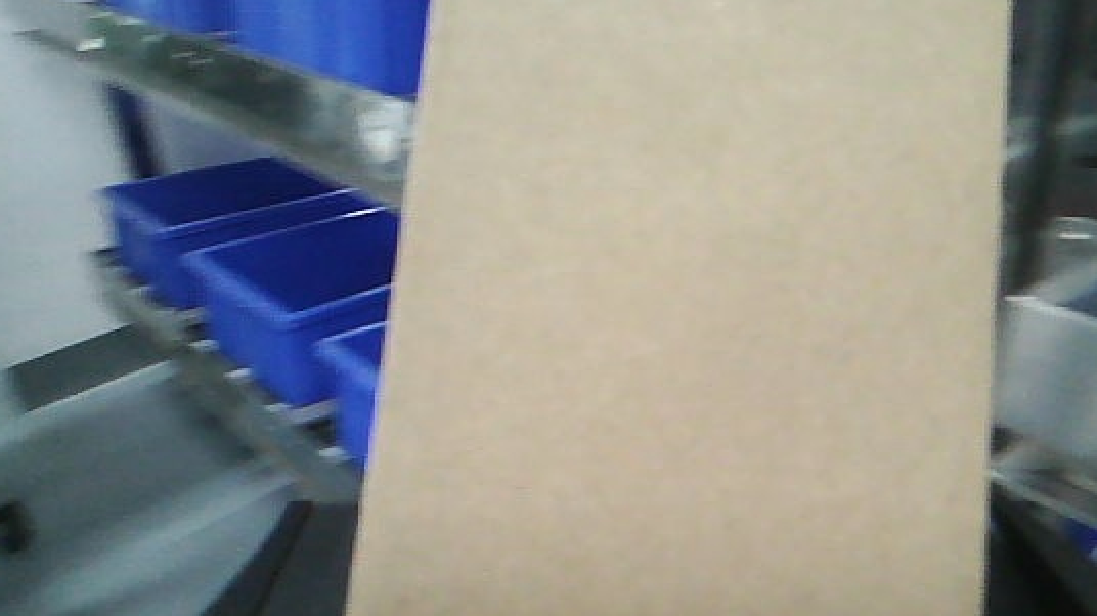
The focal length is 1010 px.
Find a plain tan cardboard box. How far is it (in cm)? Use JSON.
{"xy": [668, 576], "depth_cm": 8.3}
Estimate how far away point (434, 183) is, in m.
0.085
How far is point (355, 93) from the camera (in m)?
0.879
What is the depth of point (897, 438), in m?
0.083
